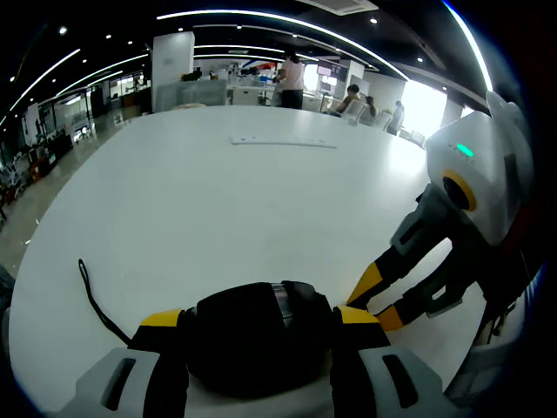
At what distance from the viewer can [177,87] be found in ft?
2.527

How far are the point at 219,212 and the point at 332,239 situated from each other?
0.145 meters

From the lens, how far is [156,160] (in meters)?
0.314

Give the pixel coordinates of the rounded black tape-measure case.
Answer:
[261,339]

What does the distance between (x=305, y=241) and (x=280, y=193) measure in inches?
3.64

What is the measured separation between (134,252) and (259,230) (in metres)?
0.150

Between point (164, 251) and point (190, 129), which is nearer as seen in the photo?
point (164, 251)

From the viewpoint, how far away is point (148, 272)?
15.2cm

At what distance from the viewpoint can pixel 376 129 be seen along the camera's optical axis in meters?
1.079

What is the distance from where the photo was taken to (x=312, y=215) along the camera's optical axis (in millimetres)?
245

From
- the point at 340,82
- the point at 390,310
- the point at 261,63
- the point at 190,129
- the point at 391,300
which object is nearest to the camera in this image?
the point at 390,310

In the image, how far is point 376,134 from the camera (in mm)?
886

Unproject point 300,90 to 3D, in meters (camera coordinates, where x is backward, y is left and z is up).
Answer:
(-2.245, -0.478, 1.953)

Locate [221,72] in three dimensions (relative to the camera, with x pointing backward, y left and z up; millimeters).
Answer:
(-3865, 1342, 4172)

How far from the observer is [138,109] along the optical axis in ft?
11.278

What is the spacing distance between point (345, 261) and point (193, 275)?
0.536ft

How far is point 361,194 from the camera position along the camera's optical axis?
308 millimetres

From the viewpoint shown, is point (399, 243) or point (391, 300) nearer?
point (399, 243)
